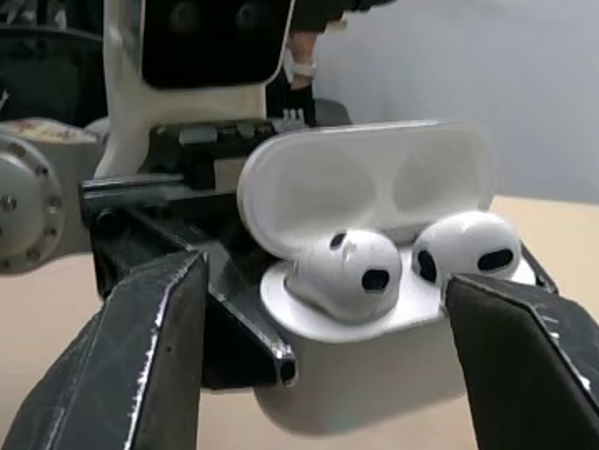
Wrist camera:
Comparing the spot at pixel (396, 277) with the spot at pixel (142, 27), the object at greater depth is the spot at pixel (142, 27).
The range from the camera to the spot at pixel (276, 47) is 18 cm.
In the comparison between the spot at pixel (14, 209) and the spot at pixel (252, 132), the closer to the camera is the spot at pixel (252, 132).
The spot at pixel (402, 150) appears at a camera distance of 13 cm.
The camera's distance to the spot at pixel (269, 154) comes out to 11 cm.
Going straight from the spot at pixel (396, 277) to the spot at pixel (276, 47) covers 9 cm.
